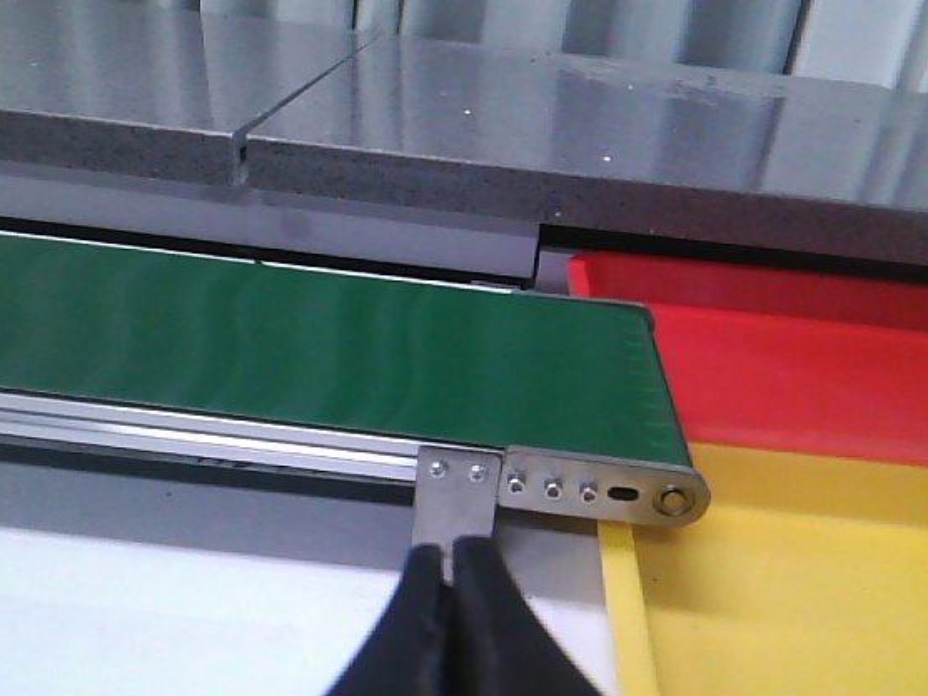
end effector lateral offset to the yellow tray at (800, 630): 142 millimeters to the right
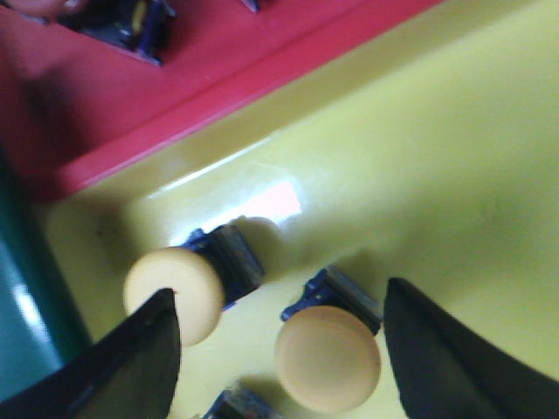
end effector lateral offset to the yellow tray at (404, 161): 60 millimeters to the right
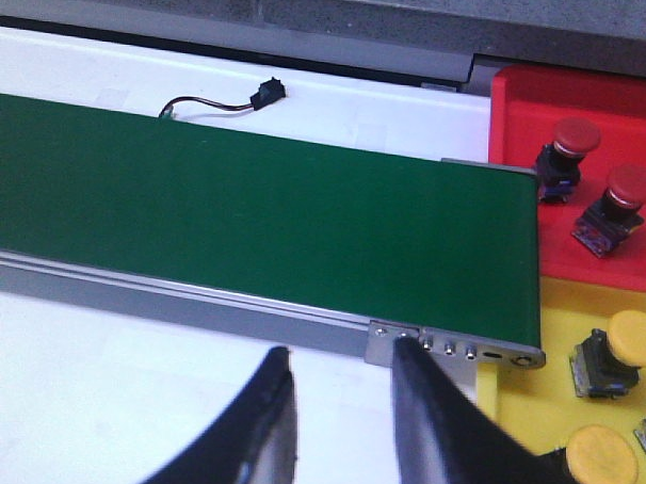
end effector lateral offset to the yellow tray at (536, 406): 139 millimeters to the right
